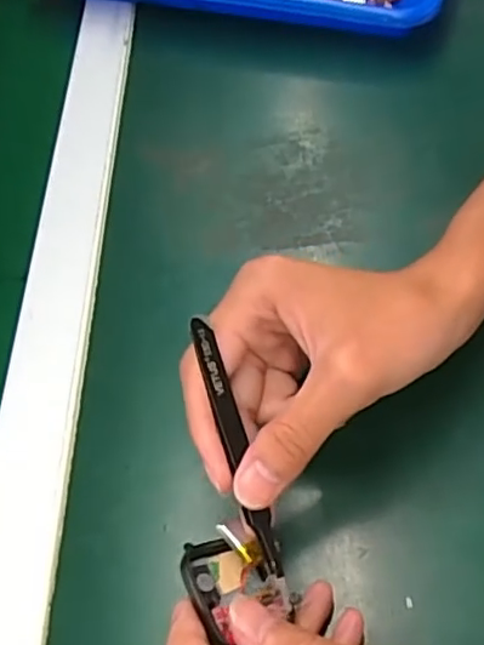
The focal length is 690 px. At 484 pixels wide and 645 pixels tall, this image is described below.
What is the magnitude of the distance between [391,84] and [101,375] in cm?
29.1

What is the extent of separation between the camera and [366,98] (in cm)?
47.8

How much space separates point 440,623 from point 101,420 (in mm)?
190

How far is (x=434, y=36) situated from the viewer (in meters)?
0.49

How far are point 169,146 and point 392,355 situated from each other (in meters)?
0.26

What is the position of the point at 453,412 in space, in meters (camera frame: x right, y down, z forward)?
(0.107, 0.046, 0.338)

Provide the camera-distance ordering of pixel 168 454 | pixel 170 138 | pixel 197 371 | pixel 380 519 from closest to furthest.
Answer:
pixel 197 371, pixel 380 519, pixel 168 454, pixel 170 138

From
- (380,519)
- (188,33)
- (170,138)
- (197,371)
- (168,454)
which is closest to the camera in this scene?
(197,371)

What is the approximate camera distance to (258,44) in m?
0.53

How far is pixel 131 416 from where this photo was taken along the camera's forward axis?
361 mm

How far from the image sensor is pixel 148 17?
1.815 feet

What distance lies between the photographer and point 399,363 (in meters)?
0.27

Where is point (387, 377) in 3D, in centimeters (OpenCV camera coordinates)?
(5.7, 2.1, 26.3)

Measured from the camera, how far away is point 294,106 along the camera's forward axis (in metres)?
0.48

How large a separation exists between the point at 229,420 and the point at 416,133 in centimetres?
27.0

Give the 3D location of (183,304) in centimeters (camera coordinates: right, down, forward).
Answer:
(-3.2, -1.0, 39.7)

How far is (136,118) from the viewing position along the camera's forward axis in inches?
19.06

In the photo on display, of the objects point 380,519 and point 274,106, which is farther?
point 274,106

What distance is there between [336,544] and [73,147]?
32.2 centimetres

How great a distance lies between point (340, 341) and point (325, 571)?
0.11m

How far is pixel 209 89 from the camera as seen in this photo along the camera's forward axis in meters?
0.50

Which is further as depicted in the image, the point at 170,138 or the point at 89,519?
the point at 170,138

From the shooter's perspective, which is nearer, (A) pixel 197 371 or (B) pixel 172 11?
(A) pixel 197 371
